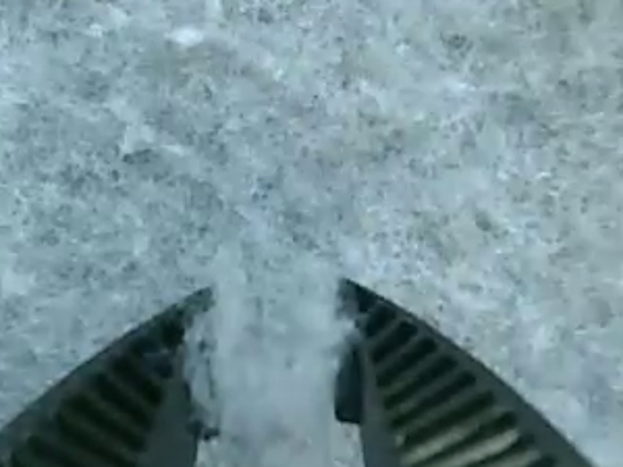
**Question:** Check whether the distance from the camera to the spot at (x=405, y=283) is below 20 centimeters. Reply YES or NO.
**Answer:** YES

**Question:** Check whether the distance from the camera to the spot at (x=358, y=38) is below 7 centimeters. Reply YES or NO.
**Answer:** NO

**Question:** Check whether the distance from the camera to the spot at (x=536, y=32) is below 20 centimeters. Reply YES or NO.
**Answer:** YES

**Question:** Check whether the distance from the camera to the spot at (x=295, y=148) is below 30 centimeters. Reply YES or NO.
**Answer:** YES

**Question:** Check whether the distance from the camera to the spot at (x=96, y=179) is below 31 centimeters. Reply YES or NO.
**Answer:** YES

